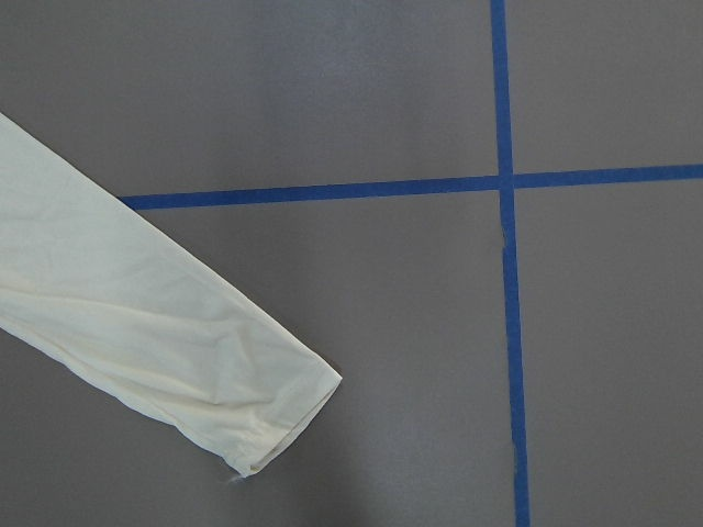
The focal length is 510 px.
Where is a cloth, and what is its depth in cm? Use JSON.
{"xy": [101, 291], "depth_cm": 35.3}
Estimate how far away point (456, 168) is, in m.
0.354
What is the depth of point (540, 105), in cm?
35.3
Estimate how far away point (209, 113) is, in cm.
35.4
